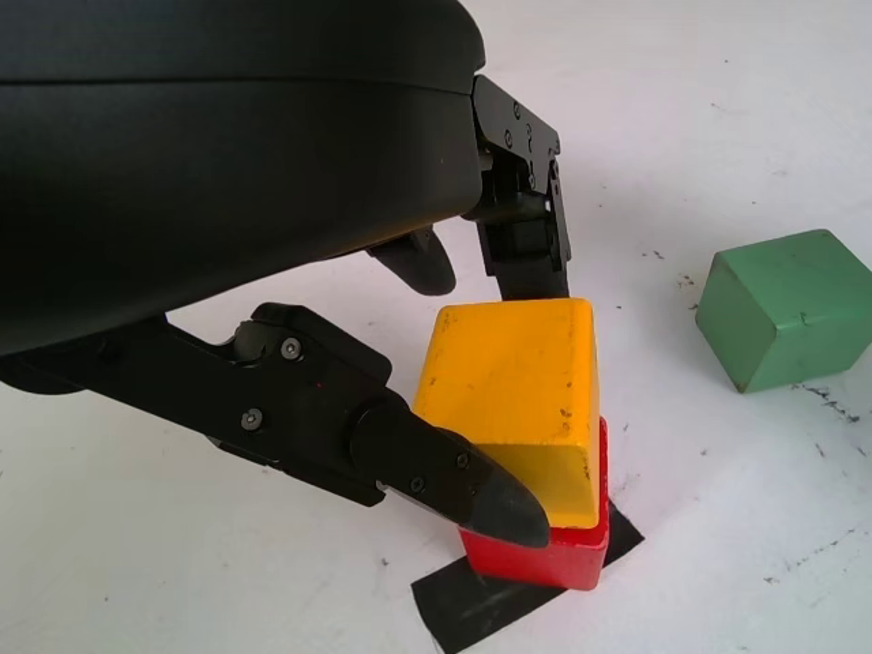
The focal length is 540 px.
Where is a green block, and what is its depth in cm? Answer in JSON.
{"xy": [785, 305], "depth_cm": 20.4}
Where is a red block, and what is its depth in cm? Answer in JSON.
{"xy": [570, 562], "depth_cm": 18.3}
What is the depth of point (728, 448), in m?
0.229
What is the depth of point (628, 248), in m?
0.306
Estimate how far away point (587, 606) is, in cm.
20.3
